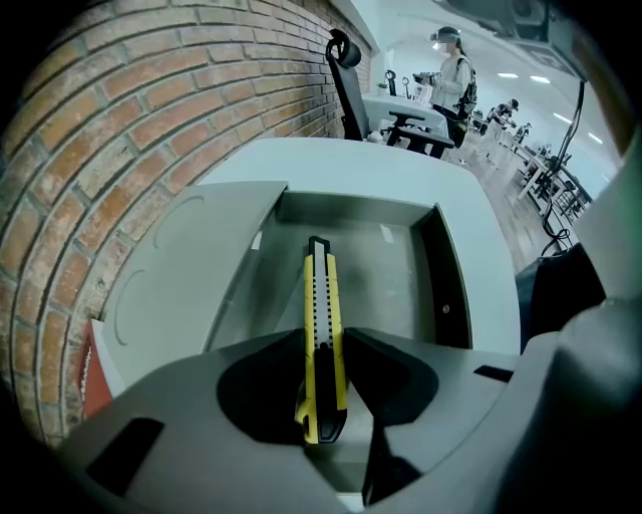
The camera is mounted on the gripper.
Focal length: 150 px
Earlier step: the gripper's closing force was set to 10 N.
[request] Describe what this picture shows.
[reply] A gripper holds a yellow and black utility knife over an open grey compartment in a white surface, with a brick wall on the left and people and desks in the background.
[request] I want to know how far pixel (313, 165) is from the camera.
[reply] 239 millimetres
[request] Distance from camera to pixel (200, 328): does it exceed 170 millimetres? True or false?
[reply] false
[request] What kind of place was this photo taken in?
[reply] An office or workshop with a brick wall
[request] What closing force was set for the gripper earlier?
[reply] The closing force was set to 10 N.
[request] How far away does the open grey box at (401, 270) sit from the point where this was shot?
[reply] 133 millimetres
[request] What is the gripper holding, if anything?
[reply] It is holding a yellow and black utility knife.
